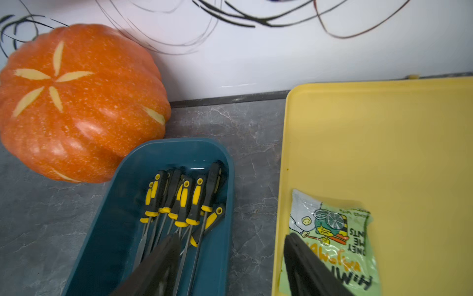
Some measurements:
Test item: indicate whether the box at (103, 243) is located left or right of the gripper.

left

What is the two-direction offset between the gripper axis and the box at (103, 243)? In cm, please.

left by 16.2 centimeters, then down by 10.4 centimeters

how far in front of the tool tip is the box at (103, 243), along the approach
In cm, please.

7.1 centimeters

